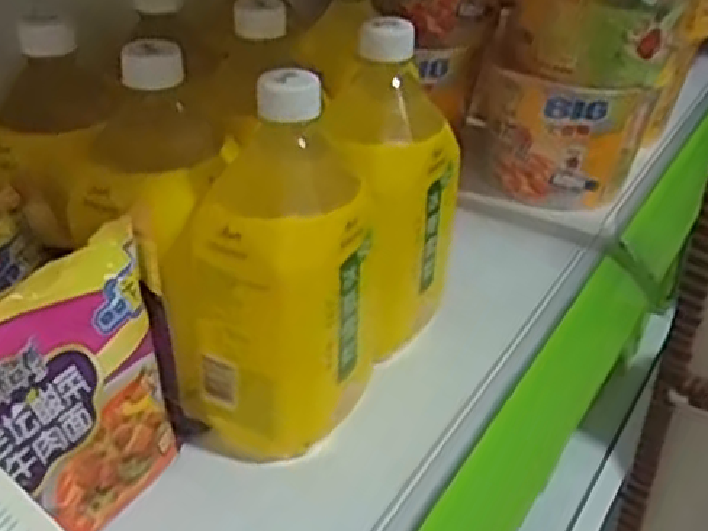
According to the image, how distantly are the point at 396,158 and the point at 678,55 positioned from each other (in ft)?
1.467

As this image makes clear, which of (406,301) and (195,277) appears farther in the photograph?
(406,301)

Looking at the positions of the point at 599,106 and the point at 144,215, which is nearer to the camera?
the point at 144,215

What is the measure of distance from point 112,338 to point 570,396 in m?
0.482

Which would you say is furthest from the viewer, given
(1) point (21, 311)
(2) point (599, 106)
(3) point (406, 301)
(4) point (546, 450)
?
(4) point (546, 450)

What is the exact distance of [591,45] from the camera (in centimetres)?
67.4

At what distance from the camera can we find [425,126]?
569 millimetres

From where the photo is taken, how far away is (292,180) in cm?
47.2

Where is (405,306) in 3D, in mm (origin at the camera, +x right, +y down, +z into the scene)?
(31, 25, 588)

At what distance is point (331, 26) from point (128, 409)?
30.2 cm

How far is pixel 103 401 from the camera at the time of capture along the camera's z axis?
0.450 metres

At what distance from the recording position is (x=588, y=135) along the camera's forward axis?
2.414 feet

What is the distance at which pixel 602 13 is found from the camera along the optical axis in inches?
26.04

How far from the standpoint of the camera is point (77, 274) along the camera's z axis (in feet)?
1.465

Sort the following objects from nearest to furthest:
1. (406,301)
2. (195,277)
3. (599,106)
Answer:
(195,277), (406,301), (599,106)

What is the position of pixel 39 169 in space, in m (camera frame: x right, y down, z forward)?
(-0.166, -0.051, 0.511)

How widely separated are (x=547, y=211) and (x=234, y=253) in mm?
384

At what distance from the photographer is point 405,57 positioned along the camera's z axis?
0.526 metres

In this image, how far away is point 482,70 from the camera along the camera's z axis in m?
0.764

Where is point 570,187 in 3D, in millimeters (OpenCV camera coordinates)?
(171, -61, 768)

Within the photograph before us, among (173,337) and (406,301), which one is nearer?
(173,337)

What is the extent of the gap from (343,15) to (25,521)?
0.398 meters

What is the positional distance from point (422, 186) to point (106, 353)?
204mm
